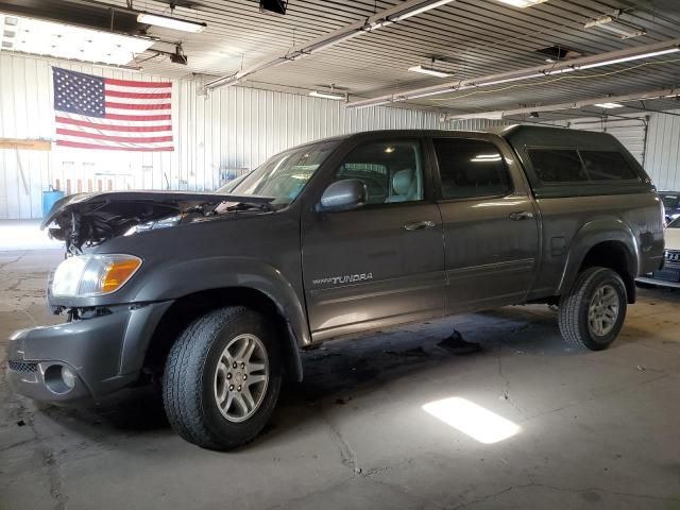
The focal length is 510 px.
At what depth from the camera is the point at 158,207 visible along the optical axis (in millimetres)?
3346

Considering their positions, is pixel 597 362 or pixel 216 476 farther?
pixel 597 362

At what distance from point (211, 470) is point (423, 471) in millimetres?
1102

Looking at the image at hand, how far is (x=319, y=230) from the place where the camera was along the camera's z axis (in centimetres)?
312

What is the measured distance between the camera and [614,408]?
3.49 metres

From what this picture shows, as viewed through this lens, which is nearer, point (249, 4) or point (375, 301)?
point (375, 301)

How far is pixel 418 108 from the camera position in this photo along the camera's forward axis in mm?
21031

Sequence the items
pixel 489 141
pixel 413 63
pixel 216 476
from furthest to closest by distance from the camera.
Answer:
pixel 413 63
pixel 489 141
pixel 216 476

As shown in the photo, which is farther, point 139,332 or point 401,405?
point 401,405

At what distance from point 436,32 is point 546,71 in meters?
3.05

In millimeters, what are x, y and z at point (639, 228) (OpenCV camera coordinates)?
(2794, -243, 4805)

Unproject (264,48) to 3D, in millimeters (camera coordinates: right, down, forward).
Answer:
(-1762, -4793, 11930)

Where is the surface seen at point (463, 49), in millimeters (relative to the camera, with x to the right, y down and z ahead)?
(2816, -4678, 11703)

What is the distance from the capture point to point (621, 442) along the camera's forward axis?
3.01 metres

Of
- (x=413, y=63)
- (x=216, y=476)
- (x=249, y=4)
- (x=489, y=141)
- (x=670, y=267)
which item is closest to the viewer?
(x=216, y=476)

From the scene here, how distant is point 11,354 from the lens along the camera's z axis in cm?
284

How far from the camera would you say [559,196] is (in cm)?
433

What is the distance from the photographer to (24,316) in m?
5.70

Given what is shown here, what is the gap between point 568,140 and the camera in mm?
4715

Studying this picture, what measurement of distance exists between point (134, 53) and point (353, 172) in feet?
34.2

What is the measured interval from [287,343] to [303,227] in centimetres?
70

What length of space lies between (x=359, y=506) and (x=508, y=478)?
0.80m

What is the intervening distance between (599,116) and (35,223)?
21621mm
